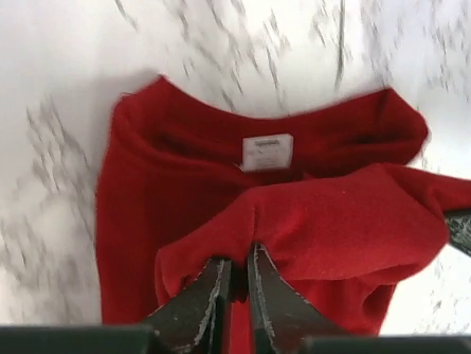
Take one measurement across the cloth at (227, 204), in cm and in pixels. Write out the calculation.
Real size ≈ 16.3 cm
Endpoints: (96, 199), (442, 213)
Size in pixels = √((442 − 96)² + (213 − 199)²) = 346 px
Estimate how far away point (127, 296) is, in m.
0.198
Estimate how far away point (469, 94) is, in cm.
29.8
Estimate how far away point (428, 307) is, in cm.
41.0
